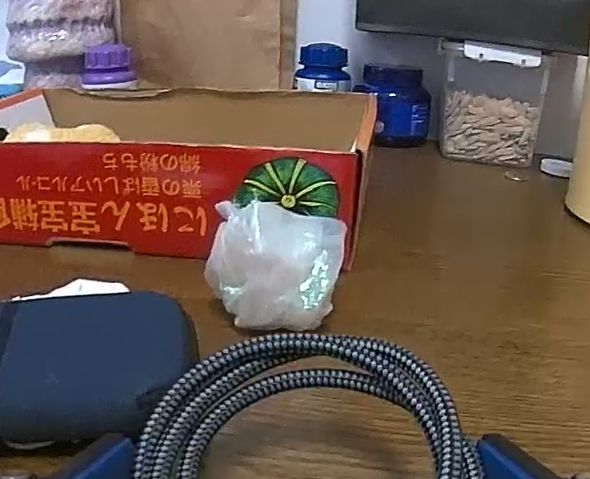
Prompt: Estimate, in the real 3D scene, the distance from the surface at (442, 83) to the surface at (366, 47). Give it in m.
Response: Best guess: 0.125 metres.

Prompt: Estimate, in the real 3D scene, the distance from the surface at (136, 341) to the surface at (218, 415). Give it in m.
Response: Best guess: 0.071 metres.

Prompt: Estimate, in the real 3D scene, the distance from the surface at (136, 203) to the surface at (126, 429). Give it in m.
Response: Best guess: 0.184 metres.

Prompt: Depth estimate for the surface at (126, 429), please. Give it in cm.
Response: 18.6 centimetres, roughly.

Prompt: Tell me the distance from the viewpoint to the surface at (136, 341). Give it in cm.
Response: 20.9 centimetres, roughly.

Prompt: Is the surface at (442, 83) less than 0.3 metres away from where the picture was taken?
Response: nope

